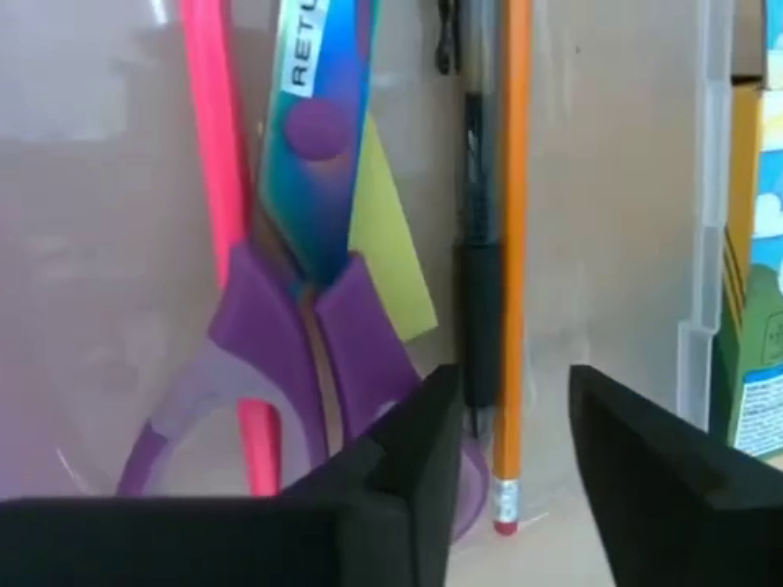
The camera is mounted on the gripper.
How far must the end effector travel sideways and vertically to aim directly at the orange pencil at (514, 198)? -> Left by 0.0 centimeters, up by 3.7 centimeters.
Is 10 centimeters more than the distance from the fingertips to the black pen at (467, 48)? -> Yes.
In the approach direction, what's the distance between the fingertips and the orange pencil at (514, 198)? -> 1.9 centimeters.
